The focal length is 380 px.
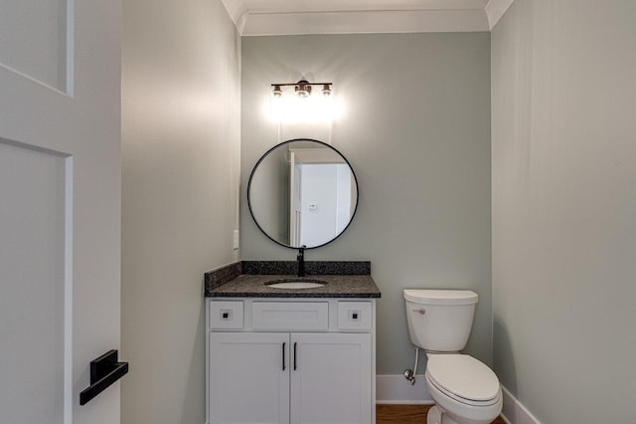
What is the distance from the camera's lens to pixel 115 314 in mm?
800

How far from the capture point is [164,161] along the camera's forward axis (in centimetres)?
146

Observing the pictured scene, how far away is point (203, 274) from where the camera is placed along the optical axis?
1910 mm

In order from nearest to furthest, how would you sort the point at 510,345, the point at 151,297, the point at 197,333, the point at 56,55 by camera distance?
1. the point at 56,55
2. the point at 151,297
3. the point at 197,333
4. the point at 510,345

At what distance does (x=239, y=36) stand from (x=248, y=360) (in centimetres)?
204

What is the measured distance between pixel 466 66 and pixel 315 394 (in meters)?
2.22

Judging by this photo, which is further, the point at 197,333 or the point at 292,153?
the point at 292,153

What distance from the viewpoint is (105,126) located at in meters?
0.76

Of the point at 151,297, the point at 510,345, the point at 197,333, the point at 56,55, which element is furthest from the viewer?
the point at 510,345

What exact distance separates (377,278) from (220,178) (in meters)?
1.20

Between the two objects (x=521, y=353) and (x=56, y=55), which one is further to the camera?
(x=521, y=353)

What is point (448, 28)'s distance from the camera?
2.53m

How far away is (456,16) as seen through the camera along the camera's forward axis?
2.51 metres

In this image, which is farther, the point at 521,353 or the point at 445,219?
the point at 445,219

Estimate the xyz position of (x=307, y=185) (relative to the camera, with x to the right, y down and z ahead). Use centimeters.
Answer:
(-7, -18, 258)

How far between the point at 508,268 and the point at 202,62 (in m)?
2.05

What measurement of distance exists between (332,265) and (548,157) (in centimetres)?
138

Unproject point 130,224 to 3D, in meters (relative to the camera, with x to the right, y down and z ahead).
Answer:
(-0.61, 0.04, 1.23)

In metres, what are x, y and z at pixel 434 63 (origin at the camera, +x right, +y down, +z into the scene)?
(0.78, -0.99, 2.54)

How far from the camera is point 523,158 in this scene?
2.07 metres

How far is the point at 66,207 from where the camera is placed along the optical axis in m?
0.65

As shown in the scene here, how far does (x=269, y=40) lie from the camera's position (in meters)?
2.58

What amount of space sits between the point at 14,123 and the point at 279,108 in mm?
2151
